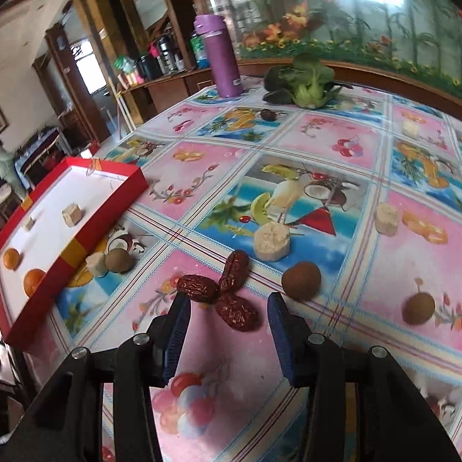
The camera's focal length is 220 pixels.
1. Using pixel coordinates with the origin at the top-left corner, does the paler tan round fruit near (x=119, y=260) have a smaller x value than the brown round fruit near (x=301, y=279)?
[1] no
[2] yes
[2]
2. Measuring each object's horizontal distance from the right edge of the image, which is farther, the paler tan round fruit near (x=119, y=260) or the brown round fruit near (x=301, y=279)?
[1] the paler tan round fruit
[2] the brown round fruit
[1]
